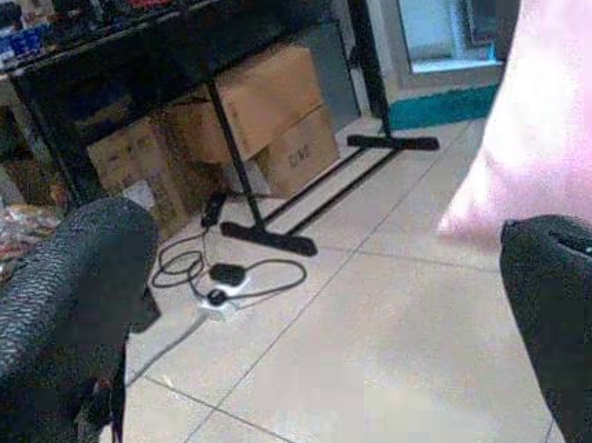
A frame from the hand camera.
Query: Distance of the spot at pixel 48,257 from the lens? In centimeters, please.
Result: Approximately 7.3 centimeters.
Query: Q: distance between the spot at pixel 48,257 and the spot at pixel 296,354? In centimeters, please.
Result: Somewhere around 113.1 centimeters.
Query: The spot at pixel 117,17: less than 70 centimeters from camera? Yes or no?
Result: No
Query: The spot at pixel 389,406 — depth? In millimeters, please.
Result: Its depth is about 1003 millimeters.
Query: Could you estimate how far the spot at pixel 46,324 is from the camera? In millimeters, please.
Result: 65 millimeters from the camera.
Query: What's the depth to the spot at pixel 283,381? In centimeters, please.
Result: I'd estimate 111.6 centimeters.
